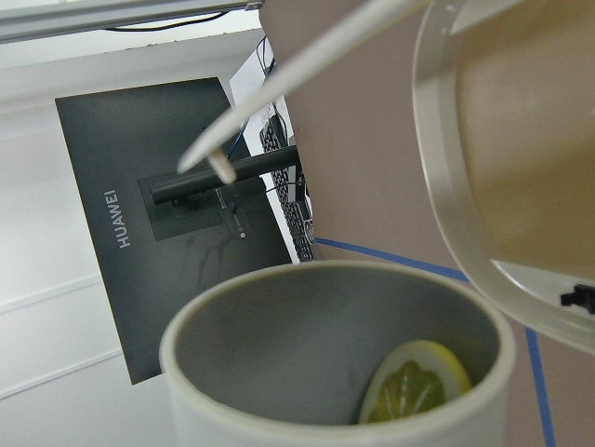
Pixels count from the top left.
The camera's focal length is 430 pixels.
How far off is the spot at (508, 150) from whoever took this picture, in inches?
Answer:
7.5
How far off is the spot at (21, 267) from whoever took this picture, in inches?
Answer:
88.0
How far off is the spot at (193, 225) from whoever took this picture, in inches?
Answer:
30.3
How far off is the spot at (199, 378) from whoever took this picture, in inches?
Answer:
5.0
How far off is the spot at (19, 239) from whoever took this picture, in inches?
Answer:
87.7
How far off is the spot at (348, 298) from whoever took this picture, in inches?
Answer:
5.9
